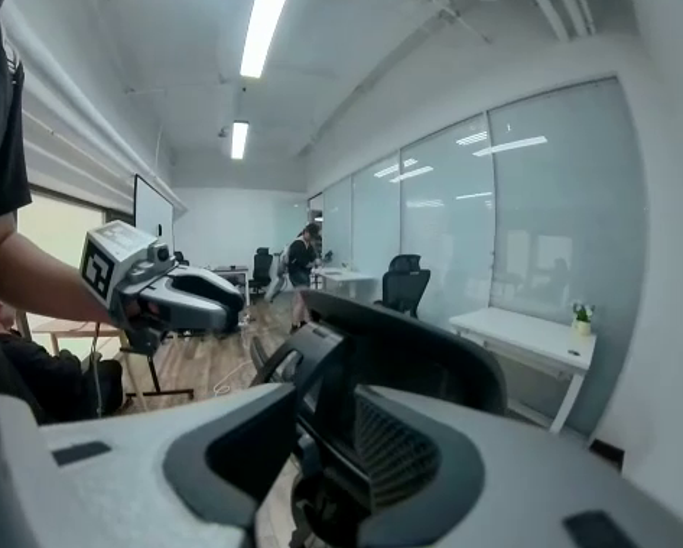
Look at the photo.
Query: whether point [475, 217] is farther from the viewer than point [267, 250]
Result: no
Query: Estimate the camera's range to point [410, 211]. (Unit: centimeters)
Result: 238 cm
Query: Find the depth of point [444, 313]. (Unit: centimeters)
Result: 206 cm
Query: Find the distance between point [306, 197] and the camera. (Unit: centimeters)
Result: 511 cm
Query: Camera distance of point [357, 104] in centimeters?
Result: 305 cm
